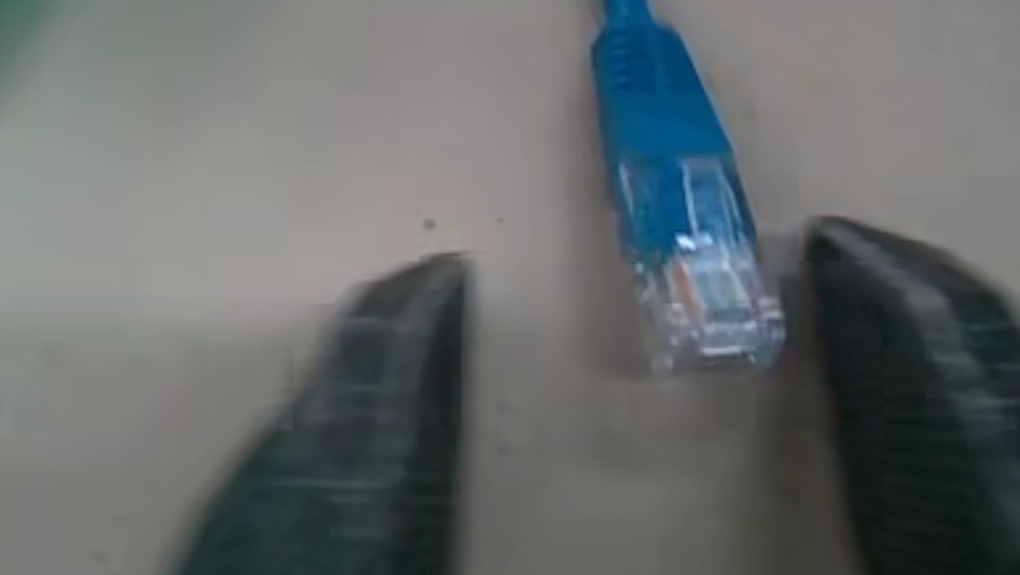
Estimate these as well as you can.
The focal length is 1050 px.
Could you estimate how far the plug is from the camera (cm)?
Depth: 9.3 cm.
Width of the plug please. (in cm)
Close to 1.2 cm.
